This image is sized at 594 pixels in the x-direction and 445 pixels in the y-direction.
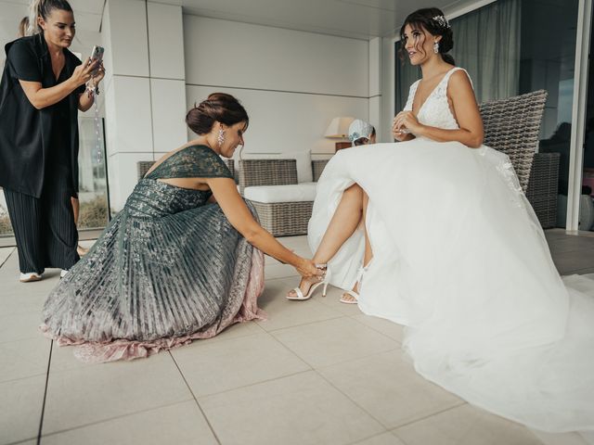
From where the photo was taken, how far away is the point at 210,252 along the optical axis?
5.60ft

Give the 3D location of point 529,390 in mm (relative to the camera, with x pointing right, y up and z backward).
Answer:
(602, -436, -1104)

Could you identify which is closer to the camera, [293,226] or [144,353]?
[144,353]

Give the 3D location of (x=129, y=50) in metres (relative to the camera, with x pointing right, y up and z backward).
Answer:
(-1.91, 1.97, -4.87)

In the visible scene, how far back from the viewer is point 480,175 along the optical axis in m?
1.59

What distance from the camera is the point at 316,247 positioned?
7.70 feet

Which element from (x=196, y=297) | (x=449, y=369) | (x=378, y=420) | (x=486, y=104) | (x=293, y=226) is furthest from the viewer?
(x=293, y=226)

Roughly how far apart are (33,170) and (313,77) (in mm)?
4442

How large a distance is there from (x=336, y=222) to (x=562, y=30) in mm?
3864

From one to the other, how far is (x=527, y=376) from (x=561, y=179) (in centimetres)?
402

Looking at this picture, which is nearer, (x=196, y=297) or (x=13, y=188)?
(x=196, y=297)

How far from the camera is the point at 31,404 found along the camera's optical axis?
118 centimetres

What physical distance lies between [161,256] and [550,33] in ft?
15.5

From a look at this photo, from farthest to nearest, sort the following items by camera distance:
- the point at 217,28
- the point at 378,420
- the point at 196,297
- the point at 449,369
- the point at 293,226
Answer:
the point at 217,28 > the point at 293,226 > the point at 196,297 > the point at 449,369 > the point at 378,420

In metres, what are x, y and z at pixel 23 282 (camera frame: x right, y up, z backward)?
(-1.64, -0.36, -2.56)

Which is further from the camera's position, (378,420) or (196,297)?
(196,297)

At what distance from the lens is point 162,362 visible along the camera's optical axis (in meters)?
1.43

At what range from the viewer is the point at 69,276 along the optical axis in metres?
1.67

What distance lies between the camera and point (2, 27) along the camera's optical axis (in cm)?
516

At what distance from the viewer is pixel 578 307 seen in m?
1.40

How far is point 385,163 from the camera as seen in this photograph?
1.80 meters

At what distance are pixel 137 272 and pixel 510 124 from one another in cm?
182

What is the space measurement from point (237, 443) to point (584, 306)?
3.88 feet
